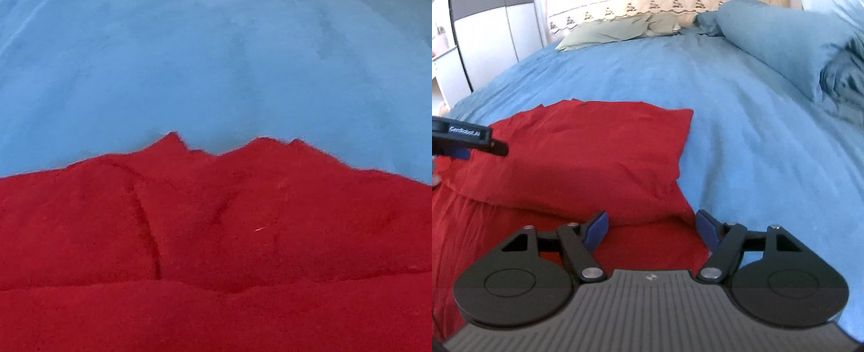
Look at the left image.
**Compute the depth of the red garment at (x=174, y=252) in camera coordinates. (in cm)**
Roughly 19.5 cm from the viewpoint.

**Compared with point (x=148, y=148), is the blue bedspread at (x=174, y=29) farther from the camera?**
yes

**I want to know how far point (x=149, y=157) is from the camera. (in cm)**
It's roughly 24.4 cm from the lens.

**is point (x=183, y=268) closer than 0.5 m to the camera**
yes

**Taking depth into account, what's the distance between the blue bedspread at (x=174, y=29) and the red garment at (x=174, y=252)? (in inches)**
Close to 10.4 in.

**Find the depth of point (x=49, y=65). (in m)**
It's about 0.329 m away.

